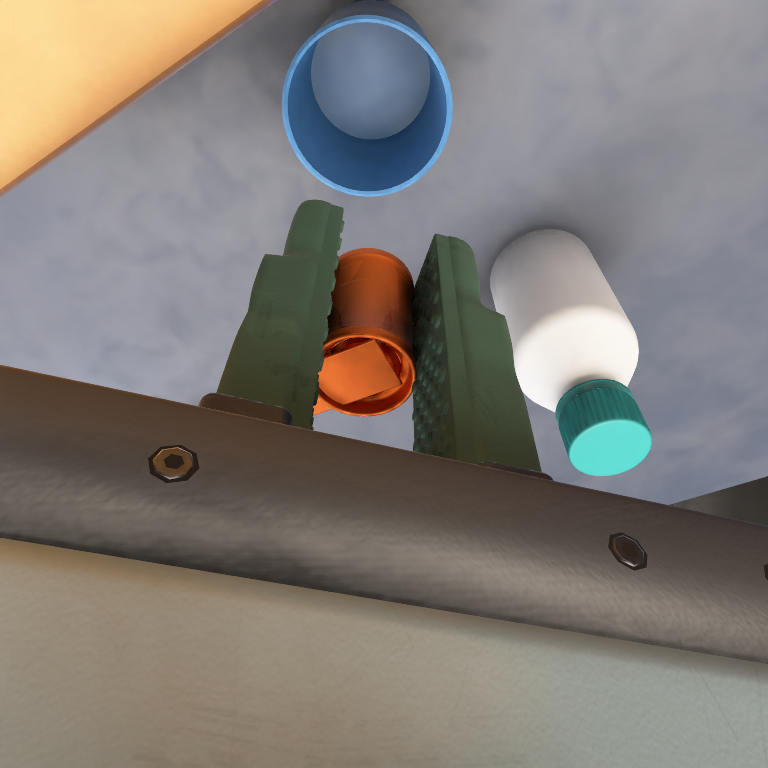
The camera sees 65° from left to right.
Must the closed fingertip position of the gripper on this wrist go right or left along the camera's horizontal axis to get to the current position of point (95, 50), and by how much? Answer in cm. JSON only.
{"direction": "left", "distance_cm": 3.5}

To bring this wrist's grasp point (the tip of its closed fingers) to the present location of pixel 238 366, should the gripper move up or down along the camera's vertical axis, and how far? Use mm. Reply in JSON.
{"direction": "down", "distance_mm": 30}

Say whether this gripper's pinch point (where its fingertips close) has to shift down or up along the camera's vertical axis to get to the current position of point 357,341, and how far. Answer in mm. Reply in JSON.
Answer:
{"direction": "down", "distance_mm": 23}

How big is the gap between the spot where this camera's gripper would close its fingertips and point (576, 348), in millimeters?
119

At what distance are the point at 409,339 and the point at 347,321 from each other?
0.01 m

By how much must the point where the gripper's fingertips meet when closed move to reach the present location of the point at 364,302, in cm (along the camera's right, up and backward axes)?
(-0.3, -1.4, 1.9)

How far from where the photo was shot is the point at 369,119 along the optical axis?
26.2 cm

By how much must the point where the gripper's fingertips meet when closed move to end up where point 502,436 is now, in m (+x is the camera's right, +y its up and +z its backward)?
(0.020, -0.041, 0.054)

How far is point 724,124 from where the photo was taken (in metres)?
0.27

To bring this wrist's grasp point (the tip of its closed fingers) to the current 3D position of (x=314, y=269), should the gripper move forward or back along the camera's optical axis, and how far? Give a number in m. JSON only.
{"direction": "back", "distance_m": 0.034}

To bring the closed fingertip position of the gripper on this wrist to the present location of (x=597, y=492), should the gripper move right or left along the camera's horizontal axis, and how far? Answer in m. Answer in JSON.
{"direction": "right", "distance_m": 0.028}

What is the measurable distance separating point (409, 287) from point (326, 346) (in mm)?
36

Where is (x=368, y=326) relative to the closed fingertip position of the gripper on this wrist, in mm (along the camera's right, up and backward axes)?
(-2, -20, 27)

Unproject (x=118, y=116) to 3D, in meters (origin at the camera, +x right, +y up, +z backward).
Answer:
(-0.120, 0.121, -0.271)

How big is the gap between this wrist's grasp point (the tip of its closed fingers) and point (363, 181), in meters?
0.10

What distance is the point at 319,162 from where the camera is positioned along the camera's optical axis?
230 millimetres

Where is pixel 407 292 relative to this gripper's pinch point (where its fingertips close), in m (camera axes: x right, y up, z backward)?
(0.007, -0.010, 0.004)

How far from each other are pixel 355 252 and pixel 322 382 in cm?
3.6

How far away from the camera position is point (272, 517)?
58 millimetres

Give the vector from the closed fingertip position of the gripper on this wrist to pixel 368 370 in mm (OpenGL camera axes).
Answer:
(-2, -29, 20)
